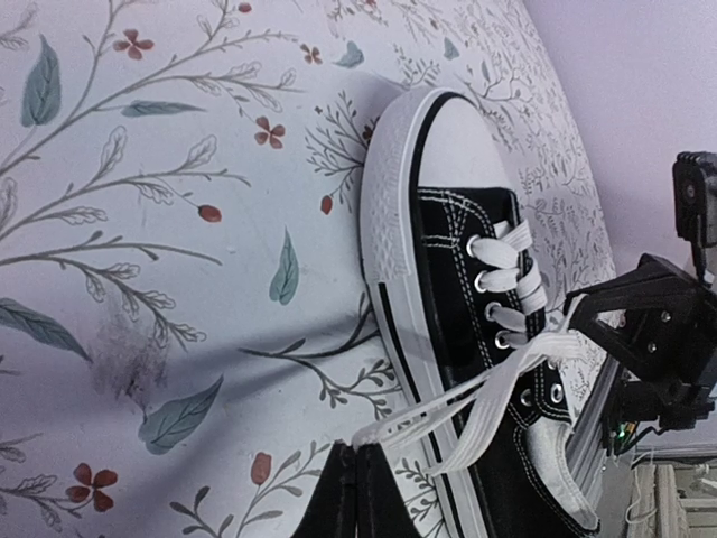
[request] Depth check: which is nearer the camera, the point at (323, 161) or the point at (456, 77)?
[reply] The point at (323, 161)
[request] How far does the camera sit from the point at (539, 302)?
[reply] 167 mm
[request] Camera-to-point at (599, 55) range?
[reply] 540 mm
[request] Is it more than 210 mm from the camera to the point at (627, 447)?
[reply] Yes
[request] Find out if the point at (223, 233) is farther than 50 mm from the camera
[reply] Yes
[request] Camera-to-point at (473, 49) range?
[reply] 301 mm
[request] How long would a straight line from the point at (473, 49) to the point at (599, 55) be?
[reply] 465 mm
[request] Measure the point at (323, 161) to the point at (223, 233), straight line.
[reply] 56 mm
